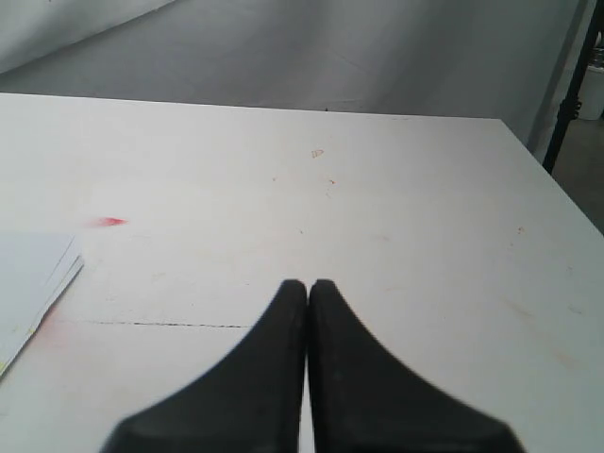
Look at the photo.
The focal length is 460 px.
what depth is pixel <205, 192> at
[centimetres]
48.5 cm
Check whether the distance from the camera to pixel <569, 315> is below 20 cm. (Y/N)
N
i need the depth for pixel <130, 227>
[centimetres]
42.8 cm
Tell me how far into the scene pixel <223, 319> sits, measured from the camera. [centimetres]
34.8 cm
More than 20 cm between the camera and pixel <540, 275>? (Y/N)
Y
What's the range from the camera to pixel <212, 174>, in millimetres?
516 mm
